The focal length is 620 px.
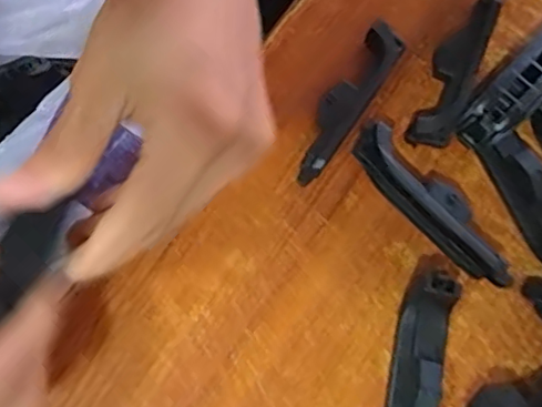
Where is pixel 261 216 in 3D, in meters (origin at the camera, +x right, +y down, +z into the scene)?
(-0.005, 0.005, 0.256)

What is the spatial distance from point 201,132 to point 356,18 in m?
0.13

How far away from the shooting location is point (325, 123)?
0.852 ft

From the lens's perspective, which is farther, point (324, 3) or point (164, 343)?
point (324, 3)

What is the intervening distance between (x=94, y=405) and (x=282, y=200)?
10.7cm

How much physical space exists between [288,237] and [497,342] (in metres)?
0.09

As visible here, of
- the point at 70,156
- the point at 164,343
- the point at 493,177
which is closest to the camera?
the point at 70,156

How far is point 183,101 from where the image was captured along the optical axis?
0.17m

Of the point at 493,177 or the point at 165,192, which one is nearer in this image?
the point at 165,192

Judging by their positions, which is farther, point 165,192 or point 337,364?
point 337,364

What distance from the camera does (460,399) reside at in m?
0.26

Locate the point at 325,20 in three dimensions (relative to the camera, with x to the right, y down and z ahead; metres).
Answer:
(0.024, -0.081, 0.273)

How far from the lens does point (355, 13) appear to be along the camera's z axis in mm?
274

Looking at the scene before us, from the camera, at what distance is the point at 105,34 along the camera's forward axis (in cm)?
18.6

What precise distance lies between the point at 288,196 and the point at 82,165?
10.3 cm

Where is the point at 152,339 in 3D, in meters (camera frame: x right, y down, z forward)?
(-0.046, 0.052, 0.242)

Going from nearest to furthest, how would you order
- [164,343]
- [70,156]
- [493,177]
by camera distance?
[70,156] → [164,343] → [493,177]

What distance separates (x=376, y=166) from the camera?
25.7cm

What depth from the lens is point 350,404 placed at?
0.25m

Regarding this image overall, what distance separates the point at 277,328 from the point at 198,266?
0.04 metres

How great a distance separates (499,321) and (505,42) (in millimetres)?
118

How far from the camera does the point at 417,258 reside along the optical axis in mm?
264

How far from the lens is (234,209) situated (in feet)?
0.83
